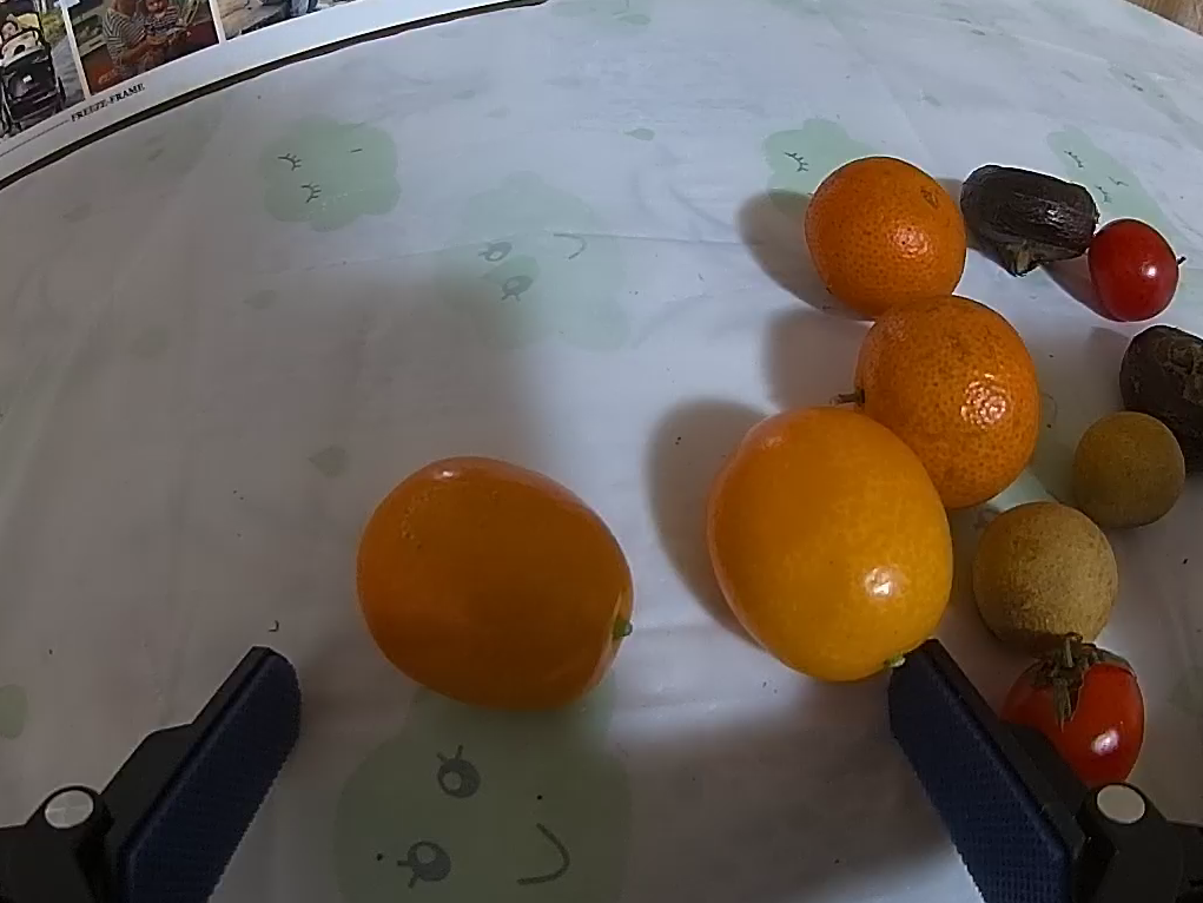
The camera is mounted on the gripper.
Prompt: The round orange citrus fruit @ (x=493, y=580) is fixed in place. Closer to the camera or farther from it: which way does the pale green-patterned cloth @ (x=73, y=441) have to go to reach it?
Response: closer

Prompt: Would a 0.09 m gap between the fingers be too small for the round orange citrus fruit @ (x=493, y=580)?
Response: No.

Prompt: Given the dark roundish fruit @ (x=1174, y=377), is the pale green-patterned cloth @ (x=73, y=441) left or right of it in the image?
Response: left

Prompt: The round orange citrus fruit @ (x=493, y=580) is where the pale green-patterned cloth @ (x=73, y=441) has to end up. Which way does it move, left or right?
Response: right

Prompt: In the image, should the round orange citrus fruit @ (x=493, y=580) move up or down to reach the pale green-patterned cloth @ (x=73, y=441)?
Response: up

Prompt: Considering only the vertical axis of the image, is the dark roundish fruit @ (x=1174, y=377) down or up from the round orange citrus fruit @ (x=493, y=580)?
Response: up

